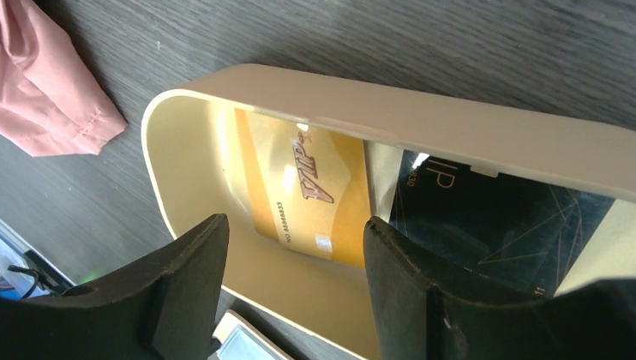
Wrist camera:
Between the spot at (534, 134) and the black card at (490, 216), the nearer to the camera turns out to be the spot at (534, 134).
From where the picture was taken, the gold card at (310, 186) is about 6.4 inches away.
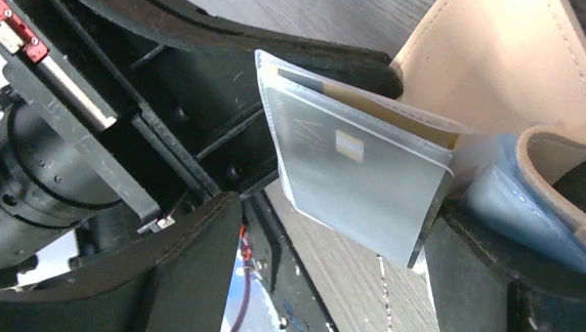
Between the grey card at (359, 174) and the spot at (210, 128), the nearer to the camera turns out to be the grey card at (359, 174).
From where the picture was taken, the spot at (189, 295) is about 4.1 inches away.
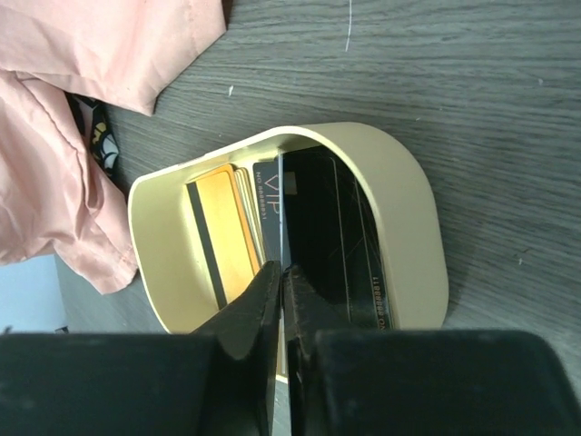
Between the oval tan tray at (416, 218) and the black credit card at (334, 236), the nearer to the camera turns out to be the oval tan tray.
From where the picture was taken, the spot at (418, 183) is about 5.4 inches away.
